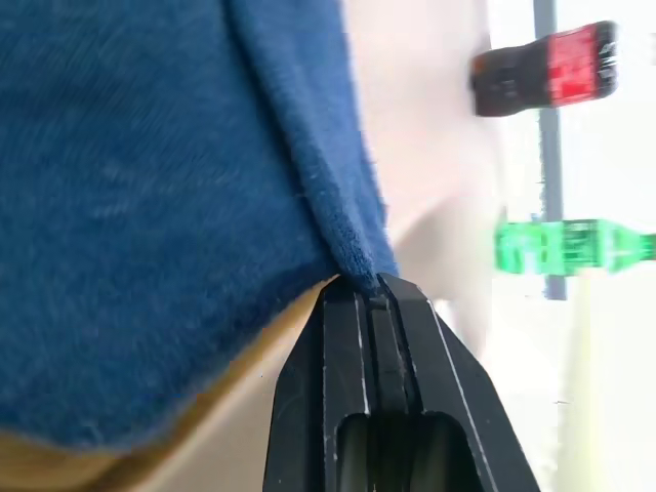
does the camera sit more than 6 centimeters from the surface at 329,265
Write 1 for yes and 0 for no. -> 1
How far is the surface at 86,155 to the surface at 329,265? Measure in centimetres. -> 5.1 centimeters
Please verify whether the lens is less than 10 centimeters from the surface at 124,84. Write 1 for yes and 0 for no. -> 1
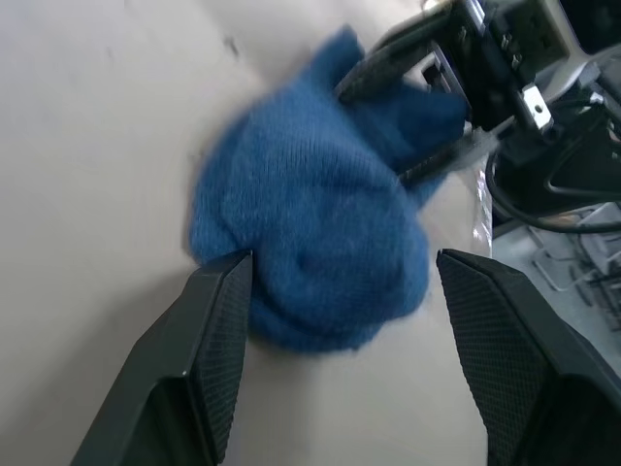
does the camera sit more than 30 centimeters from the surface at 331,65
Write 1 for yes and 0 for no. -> 0
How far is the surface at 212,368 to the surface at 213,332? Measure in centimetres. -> 0.6 centimeters
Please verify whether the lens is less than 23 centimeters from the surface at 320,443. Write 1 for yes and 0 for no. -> 1
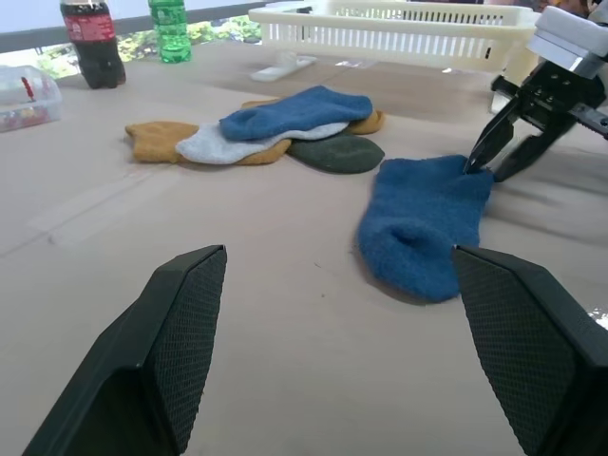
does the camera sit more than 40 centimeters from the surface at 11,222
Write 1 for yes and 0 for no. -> 0
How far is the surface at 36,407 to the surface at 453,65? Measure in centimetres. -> 47.3 centimeters
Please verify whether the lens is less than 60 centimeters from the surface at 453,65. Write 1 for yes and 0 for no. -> 1
